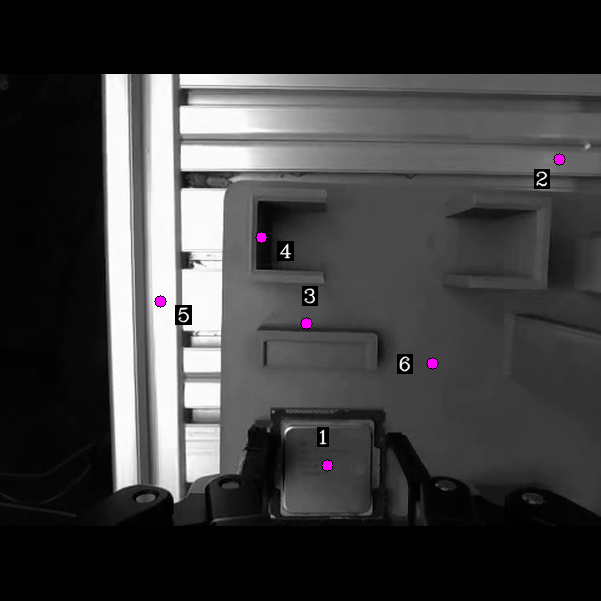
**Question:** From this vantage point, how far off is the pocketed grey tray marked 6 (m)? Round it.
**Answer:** 0.24

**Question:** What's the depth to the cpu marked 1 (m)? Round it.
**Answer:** 0.15

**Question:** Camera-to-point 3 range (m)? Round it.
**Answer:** 0.24

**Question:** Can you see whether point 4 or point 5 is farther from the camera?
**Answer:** point 5

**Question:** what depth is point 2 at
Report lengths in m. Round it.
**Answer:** 0.24

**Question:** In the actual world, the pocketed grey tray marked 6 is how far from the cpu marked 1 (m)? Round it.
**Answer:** 0.10

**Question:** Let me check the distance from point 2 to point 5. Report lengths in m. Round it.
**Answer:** 0.21

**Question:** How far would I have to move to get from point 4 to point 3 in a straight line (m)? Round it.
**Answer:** 0.05

